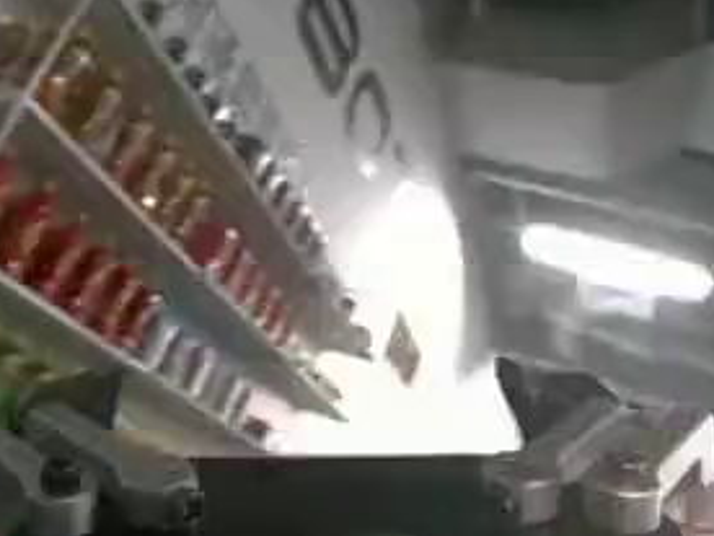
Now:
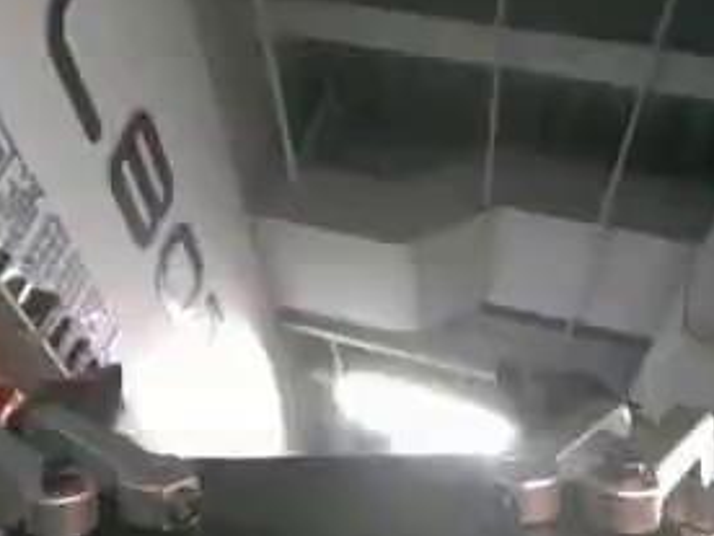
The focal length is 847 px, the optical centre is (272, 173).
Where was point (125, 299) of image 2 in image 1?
[316, 146]
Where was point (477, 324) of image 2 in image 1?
[676, 171]
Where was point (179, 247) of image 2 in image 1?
[366, 94]
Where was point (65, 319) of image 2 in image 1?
[268, 163]
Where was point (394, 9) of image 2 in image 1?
out of view
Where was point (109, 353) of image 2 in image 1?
[304, 198]
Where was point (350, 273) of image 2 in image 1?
[539, 118]
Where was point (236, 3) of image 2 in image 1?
out of view
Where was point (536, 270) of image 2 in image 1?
out of view
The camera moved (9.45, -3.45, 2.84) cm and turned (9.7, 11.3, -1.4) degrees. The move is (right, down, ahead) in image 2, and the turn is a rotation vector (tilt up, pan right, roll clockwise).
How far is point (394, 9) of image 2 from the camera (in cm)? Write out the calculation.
In image 1: out of view, so can't triangulate
Depth by eye ~ 343.4 cm
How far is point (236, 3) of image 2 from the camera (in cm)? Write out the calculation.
In image 1: out of view, so can't triangulate
Depth by eye ~ 392.1 cm
